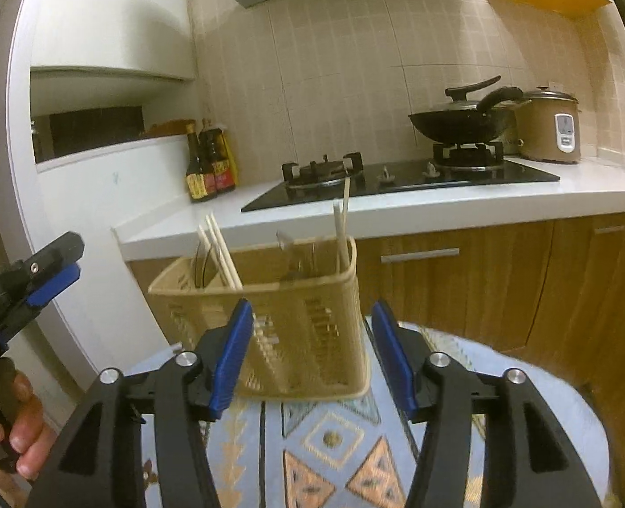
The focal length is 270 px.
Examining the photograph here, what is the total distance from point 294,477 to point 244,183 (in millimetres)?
1042

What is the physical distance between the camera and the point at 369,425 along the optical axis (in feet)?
0.688

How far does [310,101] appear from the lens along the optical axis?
886mm

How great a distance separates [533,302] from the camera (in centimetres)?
45.8

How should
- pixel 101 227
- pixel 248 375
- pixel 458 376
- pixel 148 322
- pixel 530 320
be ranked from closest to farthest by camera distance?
pixel 458 376, pixel 248 375, pixel 530 320, pixel 101 227, pixel 148 322

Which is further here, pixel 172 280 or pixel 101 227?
pixel 101 227

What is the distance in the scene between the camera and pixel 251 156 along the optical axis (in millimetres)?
1012

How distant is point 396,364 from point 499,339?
621 millimetres

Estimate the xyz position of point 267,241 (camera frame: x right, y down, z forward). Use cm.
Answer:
(-8.0, -2.2, 48.5)

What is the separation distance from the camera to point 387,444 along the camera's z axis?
0.187 m

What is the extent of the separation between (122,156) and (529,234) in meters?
0.981

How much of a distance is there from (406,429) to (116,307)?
67.7 centimetres

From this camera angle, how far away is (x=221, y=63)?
2.826 feet

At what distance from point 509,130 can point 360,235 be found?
0.779 metres

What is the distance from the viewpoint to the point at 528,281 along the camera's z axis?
1.444 feet

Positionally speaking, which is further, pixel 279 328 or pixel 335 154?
pixel 335 154

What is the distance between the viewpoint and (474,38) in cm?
64.3

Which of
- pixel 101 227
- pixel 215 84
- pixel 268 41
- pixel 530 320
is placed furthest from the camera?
pixel 215 84

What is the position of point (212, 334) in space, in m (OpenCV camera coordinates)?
(-0.037, 0.030, 0.094)

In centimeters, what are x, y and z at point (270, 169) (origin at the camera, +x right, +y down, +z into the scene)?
(-16.4, -32.7, 102.5)

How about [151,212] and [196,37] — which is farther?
[196,37]

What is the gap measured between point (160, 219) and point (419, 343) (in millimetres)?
818

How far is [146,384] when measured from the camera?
67 millimetres
